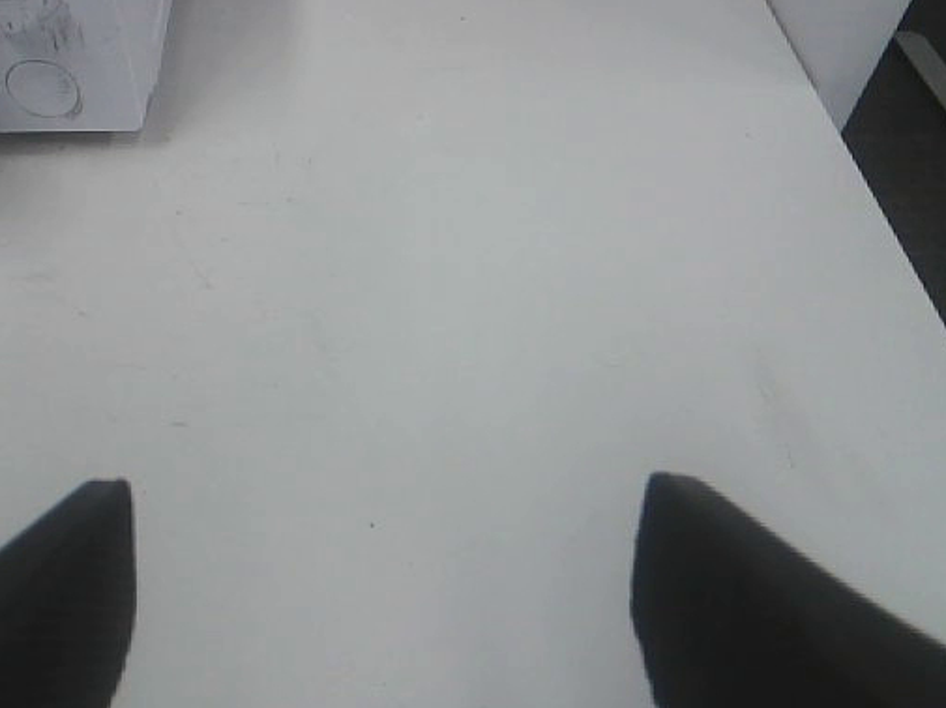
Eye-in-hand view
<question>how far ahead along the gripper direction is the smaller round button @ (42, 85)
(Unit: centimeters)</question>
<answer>39.0 cm in the pointing direction.</answer>
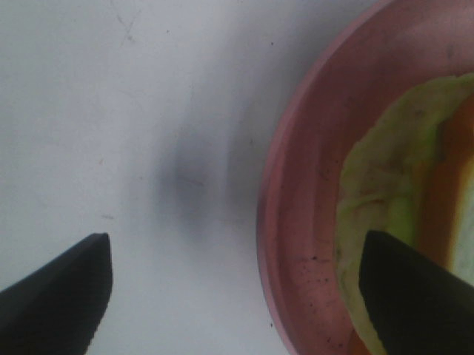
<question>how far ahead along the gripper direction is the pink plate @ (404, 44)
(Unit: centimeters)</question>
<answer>6.7 cm in the pointing direction.</answer>
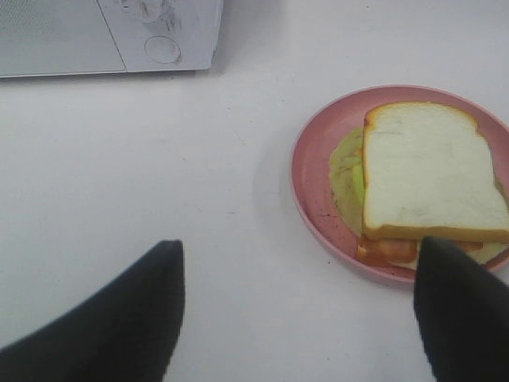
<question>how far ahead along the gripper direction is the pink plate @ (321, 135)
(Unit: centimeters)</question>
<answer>32.7 cm in the pointing direction.</answer>
